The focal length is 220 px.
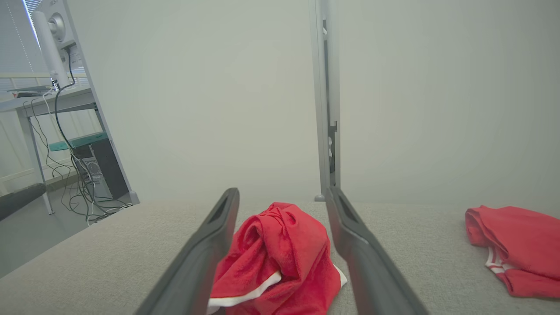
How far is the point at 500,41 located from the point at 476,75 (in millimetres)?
87

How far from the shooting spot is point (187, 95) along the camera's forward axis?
2.594 feet

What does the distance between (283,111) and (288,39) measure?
20.7 centimetres

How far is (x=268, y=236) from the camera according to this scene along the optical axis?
0.212m

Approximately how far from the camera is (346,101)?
0.650 meters

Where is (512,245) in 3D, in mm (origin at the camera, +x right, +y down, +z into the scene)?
(267, 81, 236)

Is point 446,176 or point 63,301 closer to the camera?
point 63,301

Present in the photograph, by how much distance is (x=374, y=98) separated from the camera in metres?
0.624

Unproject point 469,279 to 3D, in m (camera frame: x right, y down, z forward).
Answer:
(0.216, 0.119, 0.238)

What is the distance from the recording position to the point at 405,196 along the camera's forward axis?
27.47 inches

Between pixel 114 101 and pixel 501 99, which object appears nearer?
pixel 501 99

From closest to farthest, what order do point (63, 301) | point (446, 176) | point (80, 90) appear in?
point (63, 301)
point (446, 176)
point (80, 90)

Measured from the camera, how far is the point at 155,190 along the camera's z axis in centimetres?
103.0

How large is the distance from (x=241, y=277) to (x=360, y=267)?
0.529 ft

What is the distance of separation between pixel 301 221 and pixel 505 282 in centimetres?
23.4

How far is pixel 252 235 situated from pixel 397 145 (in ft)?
1.949

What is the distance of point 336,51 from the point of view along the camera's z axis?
0.613 meters

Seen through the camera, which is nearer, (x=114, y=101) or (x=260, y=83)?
(x=260, y=83)

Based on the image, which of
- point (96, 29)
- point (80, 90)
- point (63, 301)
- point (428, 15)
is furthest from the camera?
point (80, 90)

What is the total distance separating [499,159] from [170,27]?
42.88 inches

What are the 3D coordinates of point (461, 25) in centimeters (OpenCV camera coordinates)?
(44.4, -36.7, 50.3)

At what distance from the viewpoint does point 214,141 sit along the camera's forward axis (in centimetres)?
82.9

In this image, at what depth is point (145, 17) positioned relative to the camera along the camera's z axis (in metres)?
0.727
